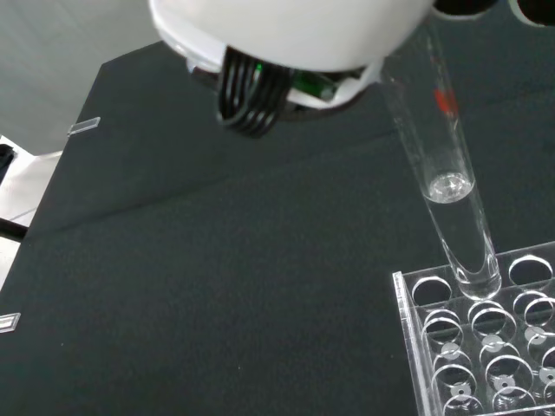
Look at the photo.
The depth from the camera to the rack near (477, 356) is 12.2 inches.
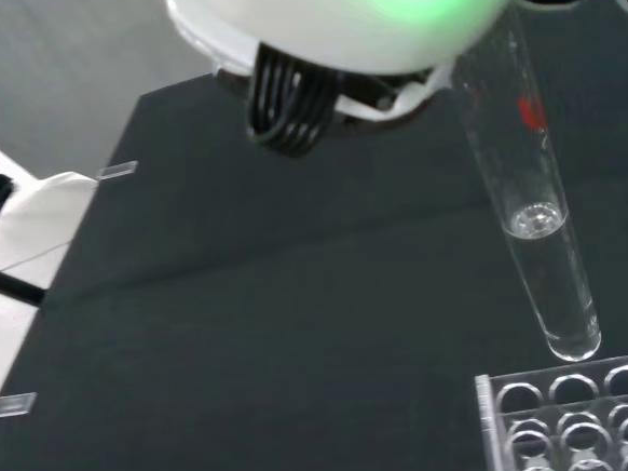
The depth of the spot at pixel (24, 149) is 77.2 inches.
